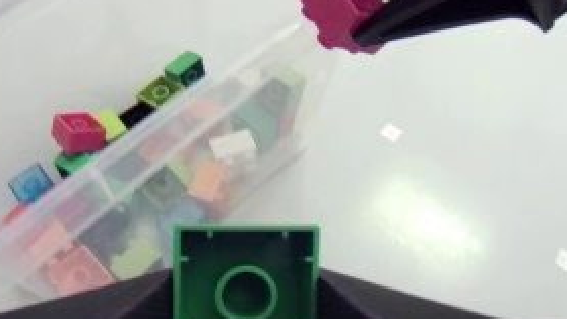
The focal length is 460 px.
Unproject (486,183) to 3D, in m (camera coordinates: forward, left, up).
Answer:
(0.380, -0.180, -0.021)

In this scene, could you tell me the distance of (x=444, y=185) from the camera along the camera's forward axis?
376mm

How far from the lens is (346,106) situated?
1.379 ft

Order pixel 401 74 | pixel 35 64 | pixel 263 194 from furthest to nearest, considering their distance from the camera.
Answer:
pixel 401 74
pixel 263 194
pixel 35 64

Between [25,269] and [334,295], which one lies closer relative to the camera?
[334,295]

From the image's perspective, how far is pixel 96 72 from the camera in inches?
13.27

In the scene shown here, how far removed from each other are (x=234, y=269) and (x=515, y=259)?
32.5cm

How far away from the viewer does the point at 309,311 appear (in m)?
0.09

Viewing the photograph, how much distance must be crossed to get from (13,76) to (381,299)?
29.7cm

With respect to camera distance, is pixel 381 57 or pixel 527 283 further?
pixel 381 57

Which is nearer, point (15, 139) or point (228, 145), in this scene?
point (228, 145)

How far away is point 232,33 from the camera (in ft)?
1.27

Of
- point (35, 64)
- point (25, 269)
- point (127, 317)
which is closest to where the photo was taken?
point (127, 317)

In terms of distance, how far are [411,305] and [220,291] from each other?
0.129 ft

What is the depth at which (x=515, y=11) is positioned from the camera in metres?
0.16

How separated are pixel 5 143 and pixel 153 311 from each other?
0.28 meters

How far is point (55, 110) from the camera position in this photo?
1.057 feet

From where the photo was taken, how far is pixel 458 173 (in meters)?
0.38

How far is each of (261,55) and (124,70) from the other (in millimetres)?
207

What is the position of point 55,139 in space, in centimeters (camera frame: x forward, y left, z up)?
(32.4, 17.5, 1.6)

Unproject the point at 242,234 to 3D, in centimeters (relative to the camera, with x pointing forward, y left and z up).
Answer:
(9.8, 0.9, -1.6)

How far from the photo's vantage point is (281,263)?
0.10m

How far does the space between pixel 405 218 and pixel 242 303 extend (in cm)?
28.2
